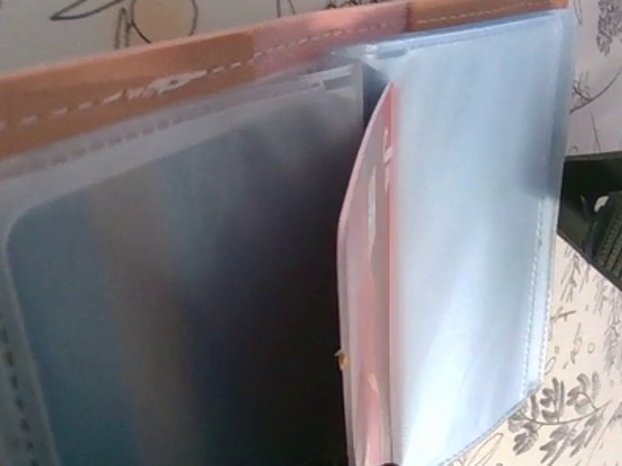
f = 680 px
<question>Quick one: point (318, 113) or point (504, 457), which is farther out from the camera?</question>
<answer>point (504, 457)</answer>
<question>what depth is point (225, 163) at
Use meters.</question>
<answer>around 0.088m</answer>
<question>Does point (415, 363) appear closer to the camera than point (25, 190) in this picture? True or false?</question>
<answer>false</answer>
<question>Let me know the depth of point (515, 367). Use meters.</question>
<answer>around 0.164m</answer>
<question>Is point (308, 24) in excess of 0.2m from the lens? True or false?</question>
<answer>false</answer>
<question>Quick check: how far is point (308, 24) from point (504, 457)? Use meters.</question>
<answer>around 0.158m</answer>
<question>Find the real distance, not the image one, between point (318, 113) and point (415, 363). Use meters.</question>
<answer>around 0.055m</answer>
